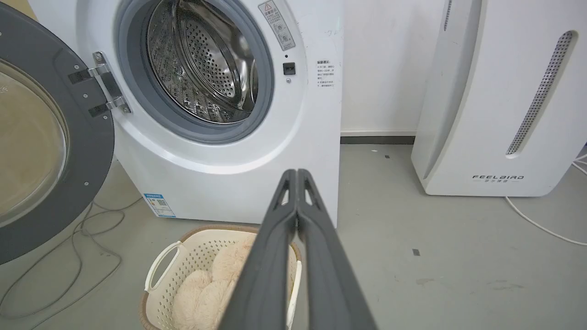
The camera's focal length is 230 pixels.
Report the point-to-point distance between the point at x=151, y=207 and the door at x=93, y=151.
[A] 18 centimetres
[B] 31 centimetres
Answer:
B
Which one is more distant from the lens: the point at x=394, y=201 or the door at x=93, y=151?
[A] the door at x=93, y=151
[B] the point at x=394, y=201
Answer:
B
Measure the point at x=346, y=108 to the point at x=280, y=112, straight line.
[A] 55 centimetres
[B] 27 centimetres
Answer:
A
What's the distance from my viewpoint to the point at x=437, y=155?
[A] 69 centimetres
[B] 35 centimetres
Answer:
A
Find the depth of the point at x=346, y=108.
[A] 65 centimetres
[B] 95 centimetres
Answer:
B
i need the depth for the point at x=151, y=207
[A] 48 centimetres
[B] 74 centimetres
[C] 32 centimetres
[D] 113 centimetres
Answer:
B
